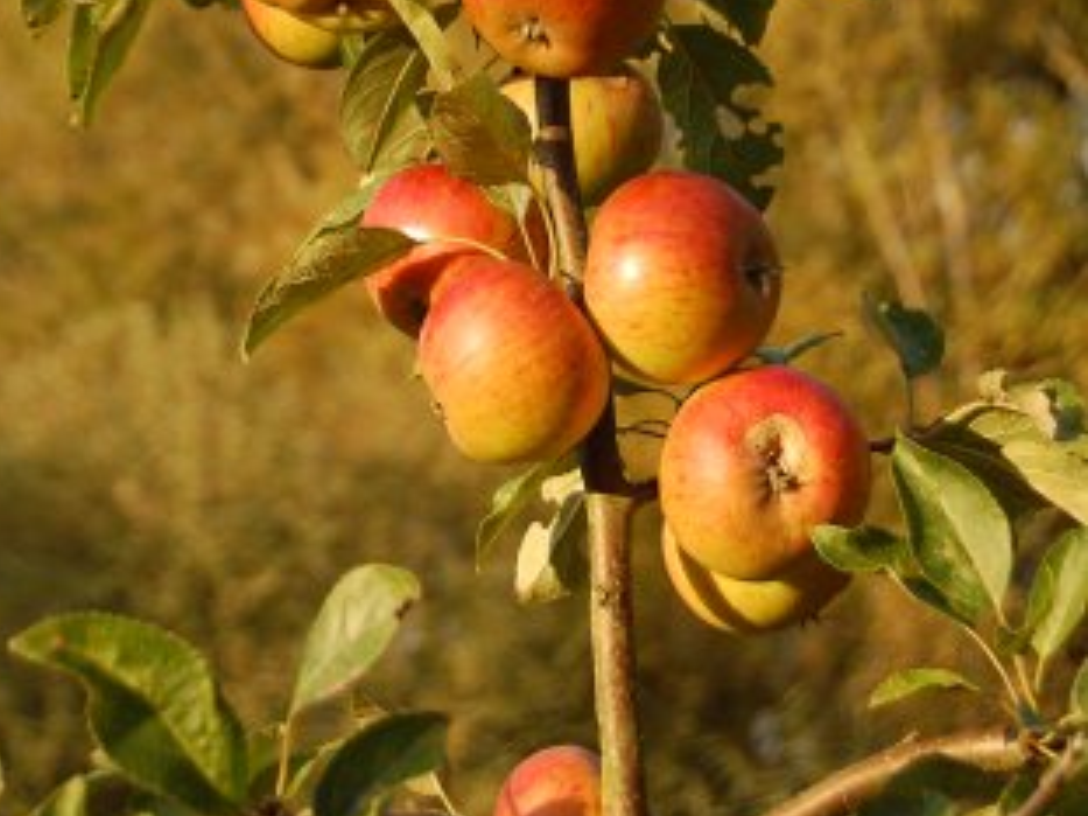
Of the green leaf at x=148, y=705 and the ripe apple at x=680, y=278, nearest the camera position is the green leaf.
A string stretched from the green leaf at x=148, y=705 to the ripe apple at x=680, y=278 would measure 0.27 m.
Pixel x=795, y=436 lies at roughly 1.28 m from the camera.
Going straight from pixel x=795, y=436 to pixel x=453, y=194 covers 0.15 m.
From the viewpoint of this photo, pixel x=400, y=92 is 1.40 m away.
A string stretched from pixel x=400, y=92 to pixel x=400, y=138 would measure 0.02 m.
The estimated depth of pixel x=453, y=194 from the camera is 1.33 m.
